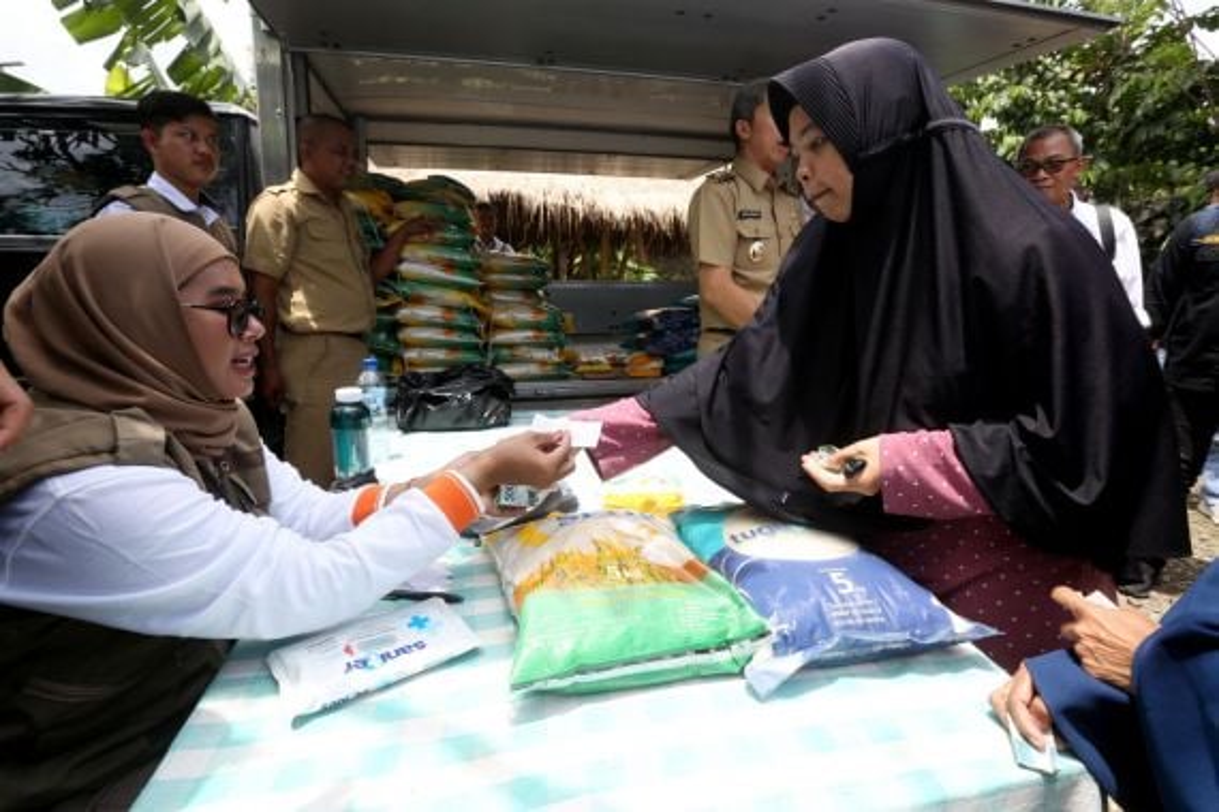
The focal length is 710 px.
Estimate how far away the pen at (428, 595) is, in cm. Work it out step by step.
Opposite edges: (387, 594), (463, 599)
Physical size across the line of sight ~ 14.3 cm
Size in pixels = sqrt((463 - 387)**2 + (599 - 594)**2) = 76 px
Distance from the camera = focal length * physical size / size in pixels = 710 * 14.3 / 76 = 133.6 cm
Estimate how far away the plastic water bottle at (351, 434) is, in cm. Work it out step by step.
Opposite edges: (348, 386), (353, 480)
Physical size across the line of sight ~ 29.5 cm
Size in pixels = sqrt((353 - 348)**2 + (480 - 386)**2) = 94 px
Distance from the camera = focal length * physical size / size in pixels = 710 * 29.5 / 94 = 222.8 cm
